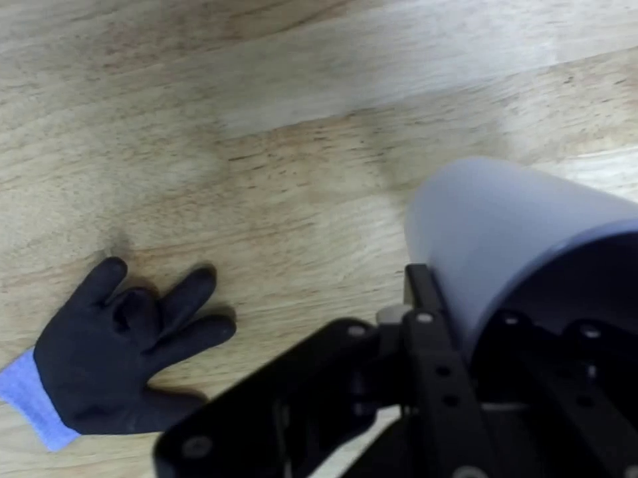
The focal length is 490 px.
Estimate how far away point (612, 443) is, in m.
0.076
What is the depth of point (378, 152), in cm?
28.8
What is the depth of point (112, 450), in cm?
36.8
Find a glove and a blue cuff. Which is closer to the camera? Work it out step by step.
Glove: pixel (109, 340), depth ≈ 31.9 cm
Blue cuff: pixel (15, 384), depth ≈ 35.2 cm
Compare the depths: 31.9 < 35.2
Closer: glove
